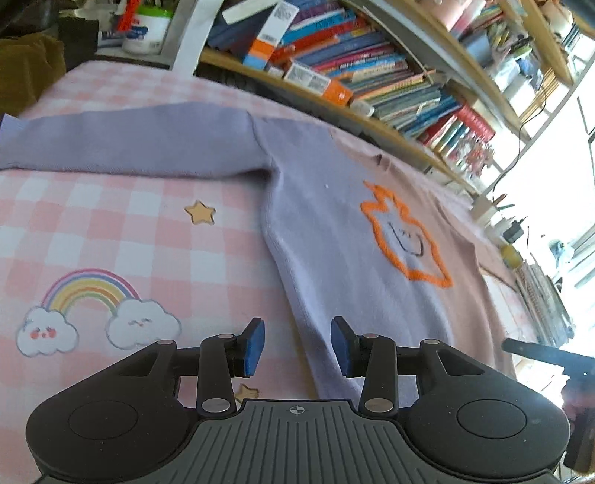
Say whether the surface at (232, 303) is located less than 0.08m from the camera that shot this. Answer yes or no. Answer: No.
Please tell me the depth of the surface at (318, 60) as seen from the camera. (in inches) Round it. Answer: 18in.
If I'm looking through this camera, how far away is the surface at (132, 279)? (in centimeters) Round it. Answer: 15cm.
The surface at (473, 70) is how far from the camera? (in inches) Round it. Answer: 18in.
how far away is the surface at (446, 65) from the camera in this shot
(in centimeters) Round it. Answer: 58cm.
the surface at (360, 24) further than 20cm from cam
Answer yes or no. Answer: Yes.
